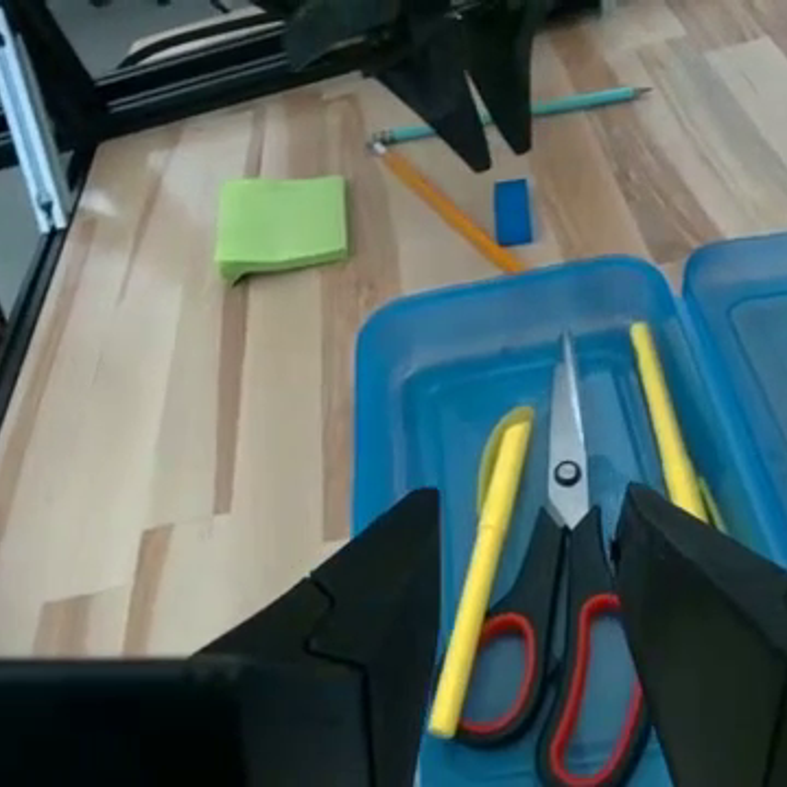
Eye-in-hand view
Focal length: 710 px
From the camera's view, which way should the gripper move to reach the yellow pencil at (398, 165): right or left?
left
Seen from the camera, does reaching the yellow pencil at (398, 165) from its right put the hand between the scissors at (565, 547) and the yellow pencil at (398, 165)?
yes
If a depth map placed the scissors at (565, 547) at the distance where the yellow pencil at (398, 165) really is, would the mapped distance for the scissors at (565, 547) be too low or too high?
too high
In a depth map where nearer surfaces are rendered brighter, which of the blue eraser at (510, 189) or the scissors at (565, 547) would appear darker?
the blue eraser
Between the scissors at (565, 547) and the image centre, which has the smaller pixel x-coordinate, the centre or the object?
the centre
